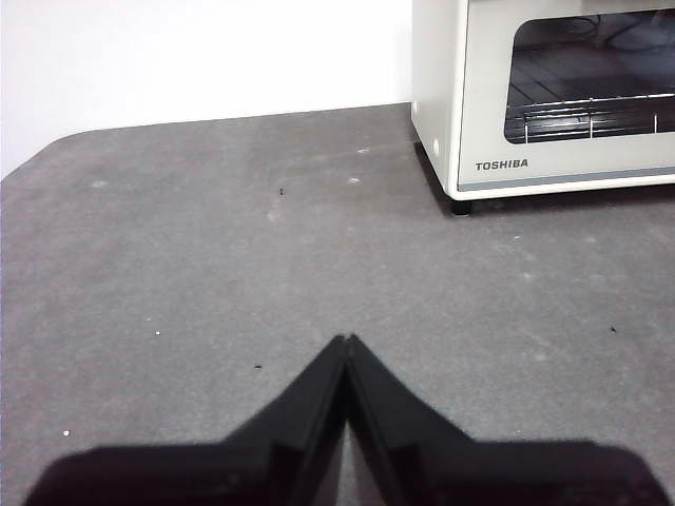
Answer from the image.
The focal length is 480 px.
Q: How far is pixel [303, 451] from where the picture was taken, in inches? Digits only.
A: 2.9
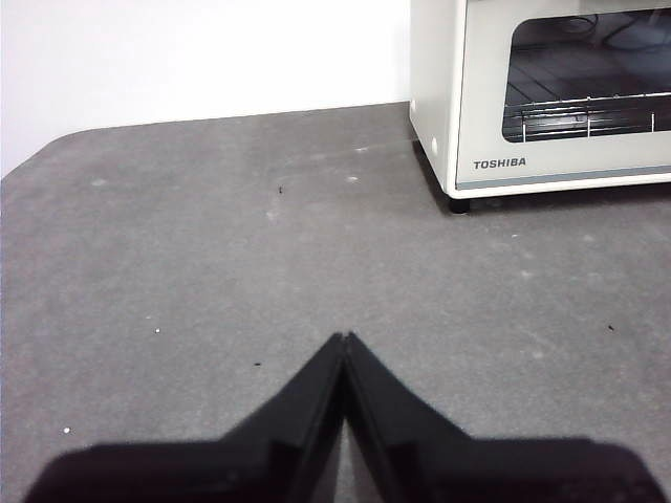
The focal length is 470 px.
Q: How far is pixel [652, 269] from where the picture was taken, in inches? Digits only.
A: 13.3
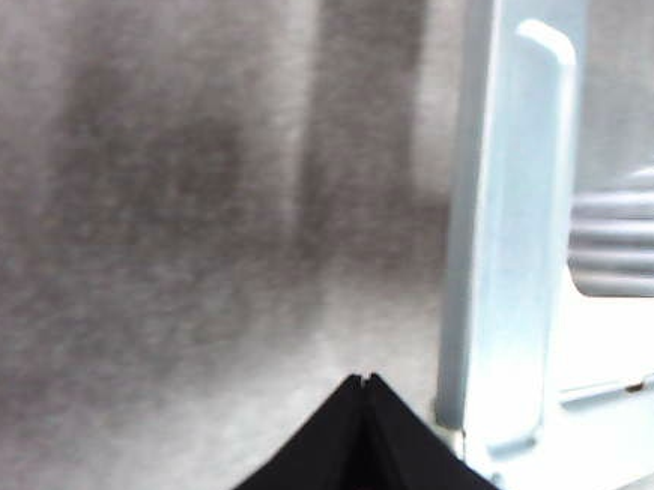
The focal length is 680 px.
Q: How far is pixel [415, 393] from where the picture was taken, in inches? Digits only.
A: 7.3
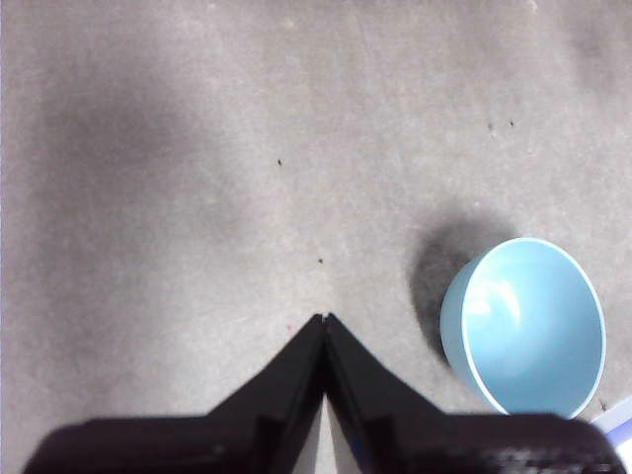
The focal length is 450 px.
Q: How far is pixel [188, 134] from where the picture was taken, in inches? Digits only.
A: 11.5
